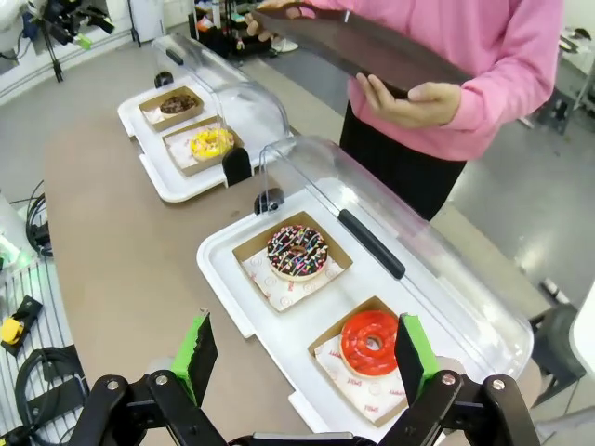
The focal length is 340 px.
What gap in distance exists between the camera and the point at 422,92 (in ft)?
1.254

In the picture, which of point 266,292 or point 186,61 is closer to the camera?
point 266,292

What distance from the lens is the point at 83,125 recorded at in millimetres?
788

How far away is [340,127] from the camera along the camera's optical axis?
2.241 m

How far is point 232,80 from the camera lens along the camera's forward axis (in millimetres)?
553

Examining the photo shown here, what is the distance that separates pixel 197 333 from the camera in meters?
0.121

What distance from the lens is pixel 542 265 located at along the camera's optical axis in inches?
64.31

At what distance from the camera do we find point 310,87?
8.397ft

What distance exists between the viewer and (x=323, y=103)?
2.418 metres

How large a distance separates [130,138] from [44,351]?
539 mm

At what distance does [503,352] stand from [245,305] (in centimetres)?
35.4

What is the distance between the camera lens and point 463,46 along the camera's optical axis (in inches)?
19.74

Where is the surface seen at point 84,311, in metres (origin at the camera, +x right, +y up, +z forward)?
(-0.358, -0.137, 0.473)

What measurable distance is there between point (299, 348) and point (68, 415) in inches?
19.38

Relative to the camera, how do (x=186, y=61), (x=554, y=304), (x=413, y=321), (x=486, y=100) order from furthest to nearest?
(x=554, y=304) > (x=186, y=61) > (x=486, y=100) > (x=413, y=321)

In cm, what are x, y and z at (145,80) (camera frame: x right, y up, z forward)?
(-133.4, 130.8, 254.0)

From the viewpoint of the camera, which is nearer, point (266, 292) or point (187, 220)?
point (266, 292)

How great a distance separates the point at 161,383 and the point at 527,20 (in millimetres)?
650

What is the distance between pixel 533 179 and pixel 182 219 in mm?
2485

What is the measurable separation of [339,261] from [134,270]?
34.4 centimetres

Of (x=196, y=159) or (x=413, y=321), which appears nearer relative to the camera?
(x=413, y=321)

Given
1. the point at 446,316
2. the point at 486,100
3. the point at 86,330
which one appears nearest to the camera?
the point at 446,316

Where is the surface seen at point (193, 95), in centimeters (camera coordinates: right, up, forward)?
(-27.4, 35.4, 80.9)
